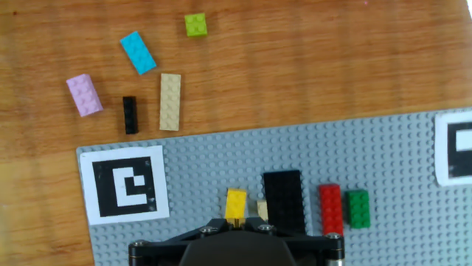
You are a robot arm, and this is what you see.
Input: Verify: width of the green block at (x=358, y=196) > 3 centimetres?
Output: no
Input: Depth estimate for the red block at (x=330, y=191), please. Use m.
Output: The depth is 0.29 metres.
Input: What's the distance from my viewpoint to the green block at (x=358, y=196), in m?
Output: The camera is 0.29 metres from the green block at (x=358, y=196).
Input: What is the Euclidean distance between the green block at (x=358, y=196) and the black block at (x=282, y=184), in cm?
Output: The distance is about 7 centimetres.
